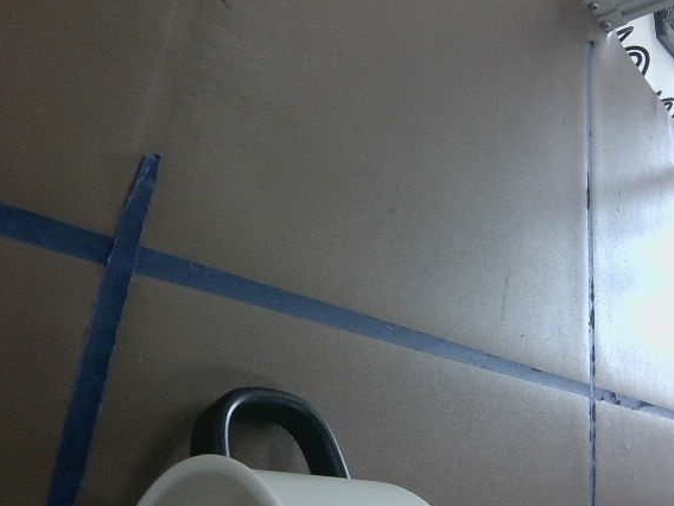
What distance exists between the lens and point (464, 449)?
0.317 m

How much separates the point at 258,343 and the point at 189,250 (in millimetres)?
48

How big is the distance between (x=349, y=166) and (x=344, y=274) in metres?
0.056

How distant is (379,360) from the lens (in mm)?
276

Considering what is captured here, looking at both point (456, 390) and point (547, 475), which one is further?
point (547, 475)

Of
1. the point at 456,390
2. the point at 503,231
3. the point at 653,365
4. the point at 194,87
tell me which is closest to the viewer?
the point at 194,87

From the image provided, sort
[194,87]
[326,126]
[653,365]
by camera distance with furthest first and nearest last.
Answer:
[653,365], [326,126], [194,87]

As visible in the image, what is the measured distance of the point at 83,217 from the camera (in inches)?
7.26

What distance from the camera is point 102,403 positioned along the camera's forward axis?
18.1 centimetres

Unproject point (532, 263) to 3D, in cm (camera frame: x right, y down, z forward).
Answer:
(14.4, 0.7, 40.5)

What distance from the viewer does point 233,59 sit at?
236 mm

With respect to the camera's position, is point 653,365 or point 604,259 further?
point 653,365

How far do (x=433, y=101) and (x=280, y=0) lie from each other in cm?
12.0

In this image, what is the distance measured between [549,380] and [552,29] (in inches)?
12.08

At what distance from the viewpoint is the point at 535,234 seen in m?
0.413

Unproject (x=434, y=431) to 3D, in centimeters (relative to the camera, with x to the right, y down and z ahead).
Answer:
(5.3, 9.7, 30.0)

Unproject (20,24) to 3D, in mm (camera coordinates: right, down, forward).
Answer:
(-101, -73, 178)

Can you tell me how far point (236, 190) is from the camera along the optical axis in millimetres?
229

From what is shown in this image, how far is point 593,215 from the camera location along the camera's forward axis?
19.70 inches

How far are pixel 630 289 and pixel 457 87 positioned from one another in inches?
12.51

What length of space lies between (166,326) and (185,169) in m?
0.060

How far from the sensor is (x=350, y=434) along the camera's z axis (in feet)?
0.839

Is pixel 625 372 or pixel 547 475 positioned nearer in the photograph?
pixel 547 475
